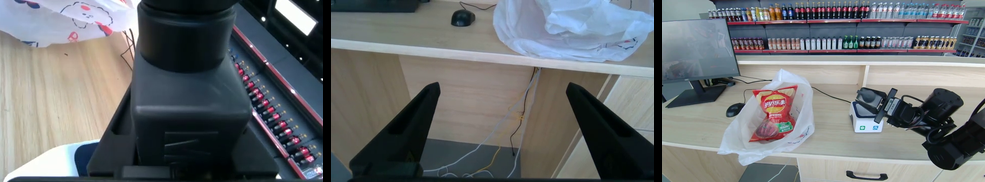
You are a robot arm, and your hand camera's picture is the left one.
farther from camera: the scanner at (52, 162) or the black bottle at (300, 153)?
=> The black bottle.
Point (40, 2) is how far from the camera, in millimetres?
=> Around 178 mm.
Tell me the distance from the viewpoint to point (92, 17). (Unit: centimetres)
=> Around 23.8 cm.
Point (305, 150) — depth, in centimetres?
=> Around 141.4 cm.
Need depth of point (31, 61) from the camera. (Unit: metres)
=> Around 0.218 m.
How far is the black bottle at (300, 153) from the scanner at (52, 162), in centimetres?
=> Around 181.7 cm.
